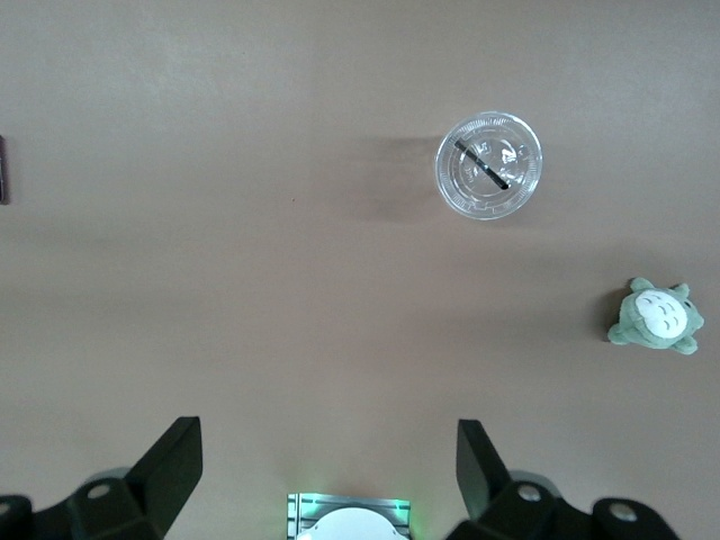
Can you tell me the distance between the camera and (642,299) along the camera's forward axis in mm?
537

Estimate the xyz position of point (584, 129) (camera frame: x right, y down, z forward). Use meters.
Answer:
(0.268, -0.172, 0.523)

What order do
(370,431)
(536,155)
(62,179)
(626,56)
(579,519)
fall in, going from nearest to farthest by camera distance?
(579,519)
(536,155)
(626,56)
(62,179)
(370,431)

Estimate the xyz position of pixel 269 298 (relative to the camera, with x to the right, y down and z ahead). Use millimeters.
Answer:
(-127, 37, 595)

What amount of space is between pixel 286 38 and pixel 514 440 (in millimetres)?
633

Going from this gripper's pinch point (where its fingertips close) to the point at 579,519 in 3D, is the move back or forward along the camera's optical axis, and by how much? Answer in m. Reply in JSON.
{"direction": "back", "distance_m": 0.062}

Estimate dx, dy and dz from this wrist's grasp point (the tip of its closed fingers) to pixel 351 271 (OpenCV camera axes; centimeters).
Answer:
(-0.4, -6.0, 41.7)

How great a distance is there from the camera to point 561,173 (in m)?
0.538

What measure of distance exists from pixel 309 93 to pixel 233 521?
0.674 meters

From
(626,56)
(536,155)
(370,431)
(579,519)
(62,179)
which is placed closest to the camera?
(579,519)

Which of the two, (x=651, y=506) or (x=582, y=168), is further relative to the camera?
(x=651, y=506)

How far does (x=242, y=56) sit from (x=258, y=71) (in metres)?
0.024

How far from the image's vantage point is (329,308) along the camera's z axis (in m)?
0.598

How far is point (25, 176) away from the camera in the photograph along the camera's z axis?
0.551m

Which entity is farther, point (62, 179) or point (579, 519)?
point (62, 179)

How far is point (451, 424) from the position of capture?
0.650m

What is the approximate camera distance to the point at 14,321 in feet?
2.010

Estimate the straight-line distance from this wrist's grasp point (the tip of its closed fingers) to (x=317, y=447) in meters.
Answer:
0.548

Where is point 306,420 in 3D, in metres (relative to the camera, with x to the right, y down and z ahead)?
(-0.084, 0.223, 0.652)

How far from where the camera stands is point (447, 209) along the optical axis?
55.4cm

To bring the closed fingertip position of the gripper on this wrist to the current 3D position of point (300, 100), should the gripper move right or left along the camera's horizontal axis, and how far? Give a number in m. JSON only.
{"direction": "left", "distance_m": 0.063}

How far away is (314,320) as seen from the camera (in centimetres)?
60.3

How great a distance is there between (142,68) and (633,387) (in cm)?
77.9

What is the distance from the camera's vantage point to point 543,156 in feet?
1.748

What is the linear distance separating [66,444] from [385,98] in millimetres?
702

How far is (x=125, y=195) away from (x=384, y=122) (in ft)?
1.123

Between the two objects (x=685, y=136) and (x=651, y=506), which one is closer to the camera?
(x=685, y=136)
